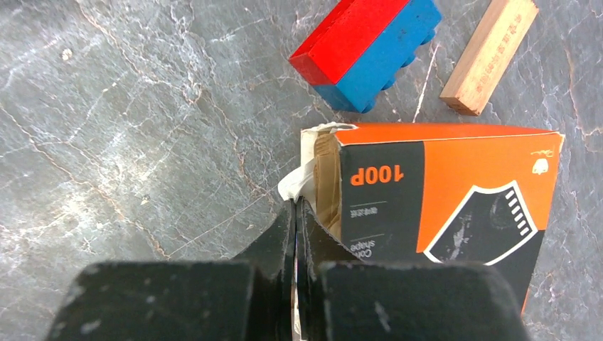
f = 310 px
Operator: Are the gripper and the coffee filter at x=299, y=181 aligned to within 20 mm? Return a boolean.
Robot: True
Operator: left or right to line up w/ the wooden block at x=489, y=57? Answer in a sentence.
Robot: In this image, the wooden block at x=489, y=57 sits on the gripper's right.
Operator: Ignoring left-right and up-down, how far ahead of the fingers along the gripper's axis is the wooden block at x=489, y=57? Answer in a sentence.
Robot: For the fingertips to be even with the wooden block at x=489, y=57, the arm must advance 9.0 cm.
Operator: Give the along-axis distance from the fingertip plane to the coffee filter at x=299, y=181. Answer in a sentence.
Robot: In the gripper's forward direction, the gap from the tips to the coffee filter at x=299, y=181 measures 0.8 cm.
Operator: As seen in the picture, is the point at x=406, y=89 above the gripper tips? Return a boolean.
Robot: True.
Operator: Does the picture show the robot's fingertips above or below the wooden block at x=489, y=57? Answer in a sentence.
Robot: The robot's fingertips appear below the wooden block at x=489, y=57 in the picture.
